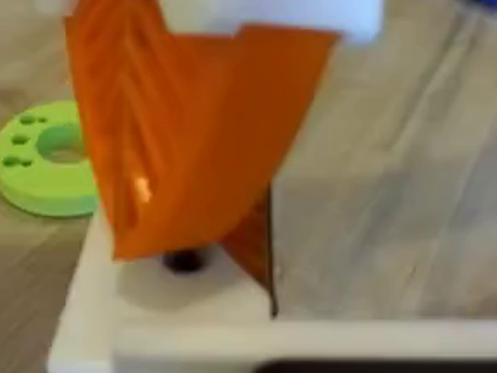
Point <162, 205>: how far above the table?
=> roughly 21.1 cm
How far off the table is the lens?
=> roughly 28.4 cm
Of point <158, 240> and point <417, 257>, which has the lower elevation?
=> point <417, 257>
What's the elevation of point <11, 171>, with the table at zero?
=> roughly 1.9 cm
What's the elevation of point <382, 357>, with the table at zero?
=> roughly 20.3 cm
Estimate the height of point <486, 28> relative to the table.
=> roughly 0.0 cm
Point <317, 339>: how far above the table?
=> roughly 20.1 cm
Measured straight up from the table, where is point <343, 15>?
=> roughly 24.2 cm
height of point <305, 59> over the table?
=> roughly 23.6 cm
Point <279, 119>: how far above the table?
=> roughly 22.6 cm
